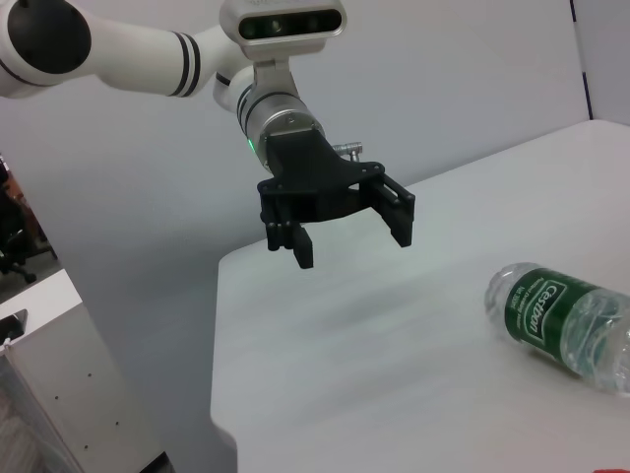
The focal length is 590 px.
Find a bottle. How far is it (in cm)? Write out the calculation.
Location: (561, 319)
Edges: (552, 358), (579, 279)
Span in pixels = sqrt((579 - 552)**2 + (358 - 279)**2) = 83 px
Physical span ~ 5.8 cm
Depth = focal length * physical span / span in pixels = 590 * 5.8 / 83 = 41.2 cm
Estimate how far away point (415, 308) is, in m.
0.57
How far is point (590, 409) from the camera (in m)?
0.39
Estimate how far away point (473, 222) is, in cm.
70.6
